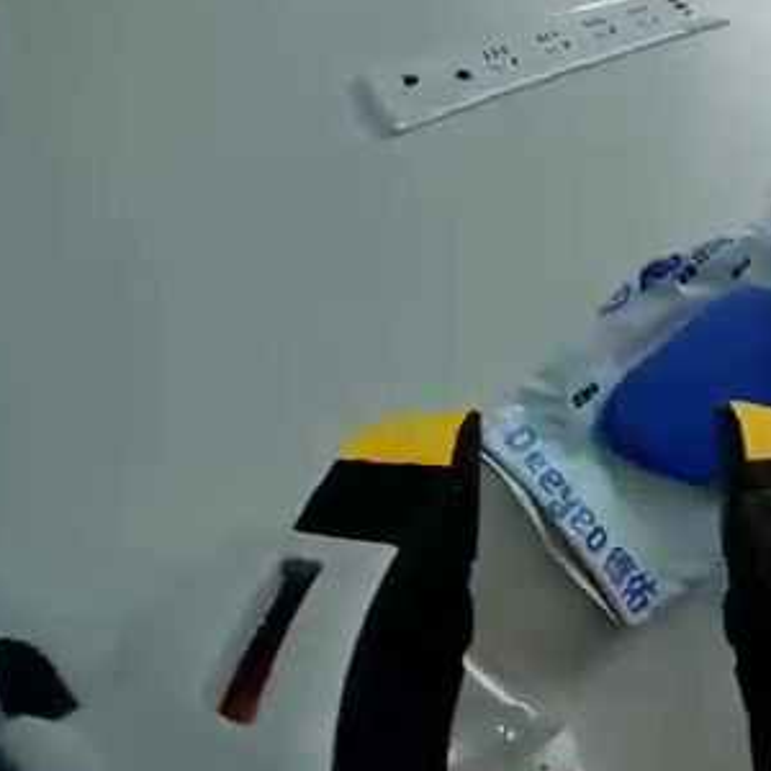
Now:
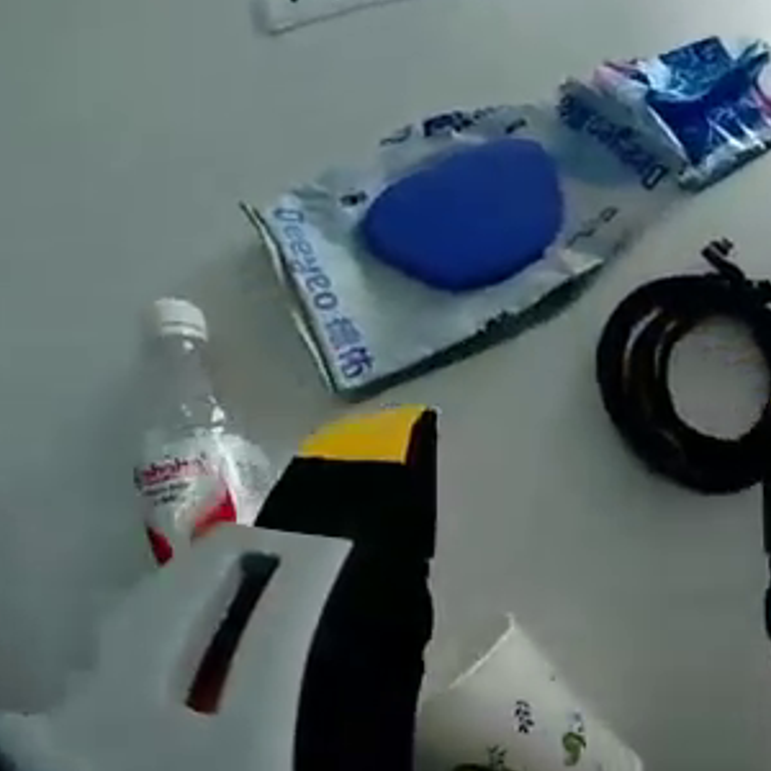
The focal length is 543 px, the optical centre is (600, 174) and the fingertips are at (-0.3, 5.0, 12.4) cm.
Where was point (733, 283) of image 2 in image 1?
out of view
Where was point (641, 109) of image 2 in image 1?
out of view
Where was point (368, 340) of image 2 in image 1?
[644, 565]
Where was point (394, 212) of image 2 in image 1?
[640, 405]
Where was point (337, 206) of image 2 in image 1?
[570, 409]
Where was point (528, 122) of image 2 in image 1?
[752, 260]
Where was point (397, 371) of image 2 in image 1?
[684, 591]
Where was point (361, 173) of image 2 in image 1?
[585, 358]
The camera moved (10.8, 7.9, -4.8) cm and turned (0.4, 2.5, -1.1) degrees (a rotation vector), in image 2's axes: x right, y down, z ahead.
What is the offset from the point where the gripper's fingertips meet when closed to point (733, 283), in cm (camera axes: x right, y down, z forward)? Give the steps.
Match in image 1: out of view, so can't triangulate
Estimated depth ≈ 27.6 cm
Right of the camera ≈ 7.0 cm
Down from the camera ≈ 5.8 cm
From the fingertips = (right, down, depth) - fingertips = (7.0, 5.8, 27.6) - (-0.3, 5.0, 12.4) = (7.3, 0.8, 15.2) cm
Would the fingertips close on that exact spot? no
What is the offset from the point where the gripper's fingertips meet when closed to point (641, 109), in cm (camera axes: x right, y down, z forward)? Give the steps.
Match in image 1: out of view, so can't triangulate
Estimated depth ≈ 31.6 cm
Right of the camera = (x - centre x) · depth / focal length = (641 - 600) · 31.6 / 543 = 2.4 cm
Down from the camera = (y - centre y) · depth / focal length = (109 - 174) · 31.6 / 543 = -3.8 cm
From the fingertips = (right, down, depth) - fingertips = (2.4, -3.8, 31.6) - (-0.3, 5.0, 12.4) = (2.7, -8.8, 19.2) cm
Would the fingertips close on that exact spot? no
